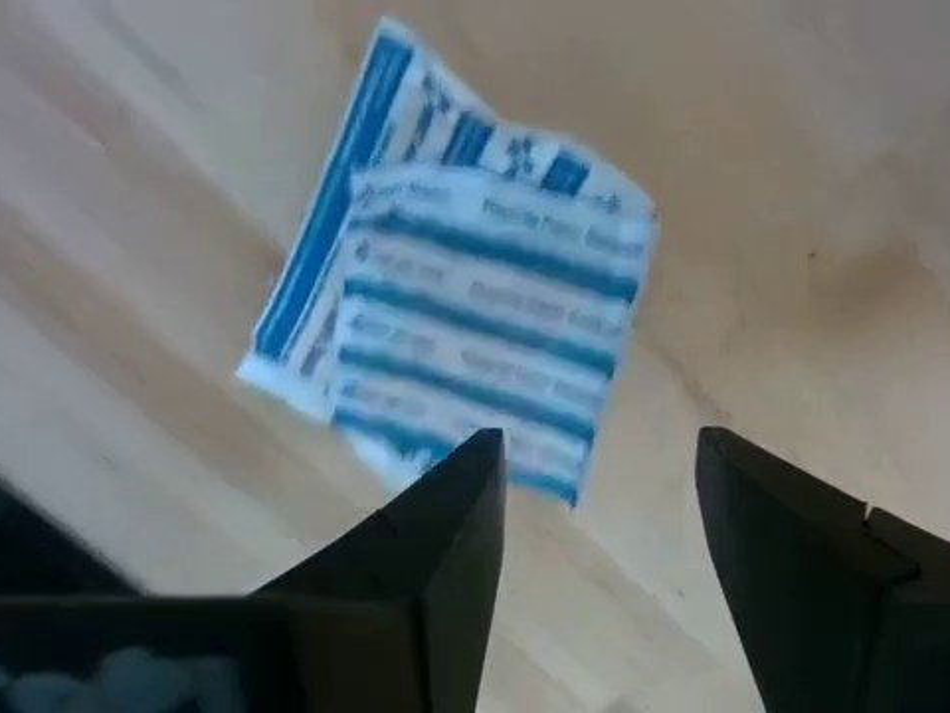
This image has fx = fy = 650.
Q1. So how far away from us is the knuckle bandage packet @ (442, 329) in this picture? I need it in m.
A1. Its depth is about 0.13 m.

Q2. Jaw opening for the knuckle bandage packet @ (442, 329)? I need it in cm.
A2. It's about 7 cm across.

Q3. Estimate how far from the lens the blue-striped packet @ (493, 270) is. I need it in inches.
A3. About 5 in.

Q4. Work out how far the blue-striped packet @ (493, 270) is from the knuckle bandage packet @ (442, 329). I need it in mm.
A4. Just about 17 mm.

